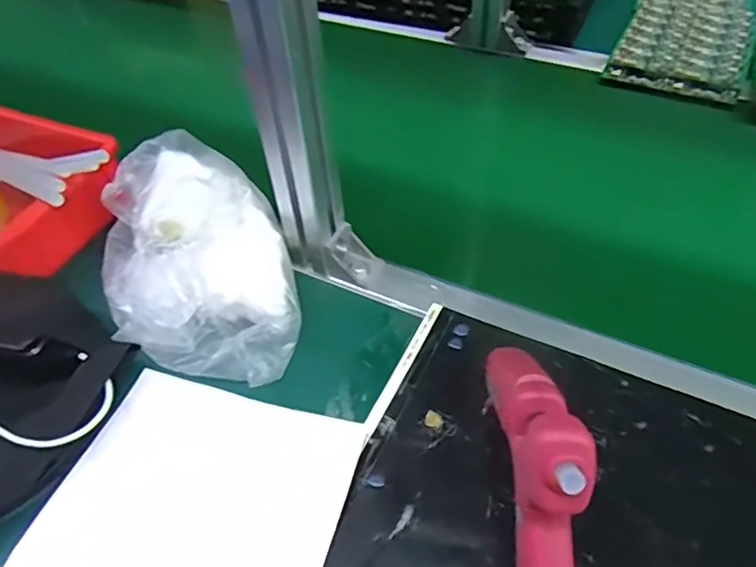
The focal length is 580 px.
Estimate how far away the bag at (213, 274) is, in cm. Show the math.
Edges: (187, 132), (187, 375)
True size ≈ 19.9 cm
Size in the image = 375 - 132 = 243 px
Distance from the camera = focal length × true size / size in the image = 580 × 19.9 / 243 = 47.5 cm
